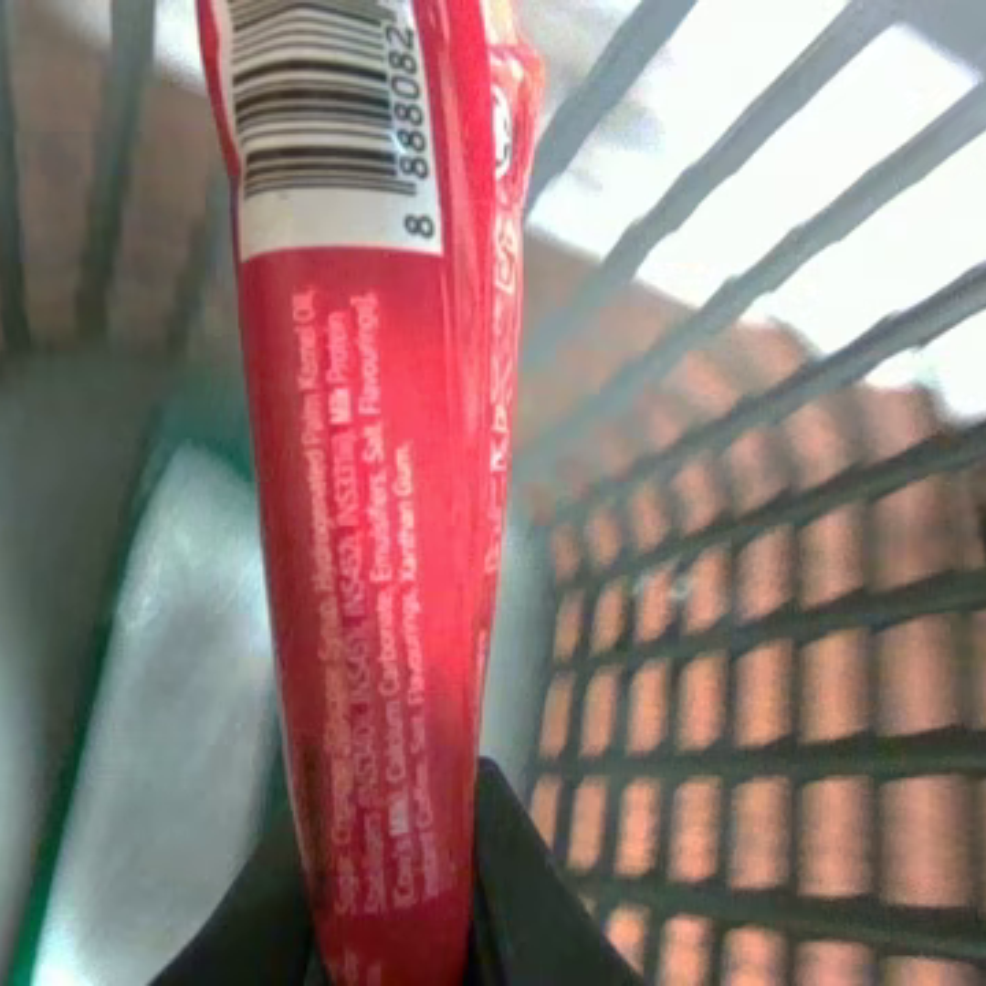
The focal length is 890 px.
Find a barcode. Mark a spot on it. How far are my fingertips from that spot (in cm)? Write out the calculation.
Where the fingertips would meet: pixel (378, 808), depth ~ 9.5 cm
Barcode: pixel (321, 56), depth ~ 5.9 cm
Ahead = object depth - fingertip depth = 5.9 - 9.5 = -3.6 cm
Right of the fingertips ~ -0.3 cm
Down from the fingertips ~ -6.3 cm
Total distance = sqrt(ahead**2 + right**2 + down**2) = sqrt((-3.6)**2 + (-0.3)**2 + (-6.3)**2) = 7.3 cm
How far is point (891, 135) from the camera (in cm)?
18.5
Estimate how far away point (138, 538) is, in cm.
29.7
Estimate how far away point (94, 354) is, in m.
0.309
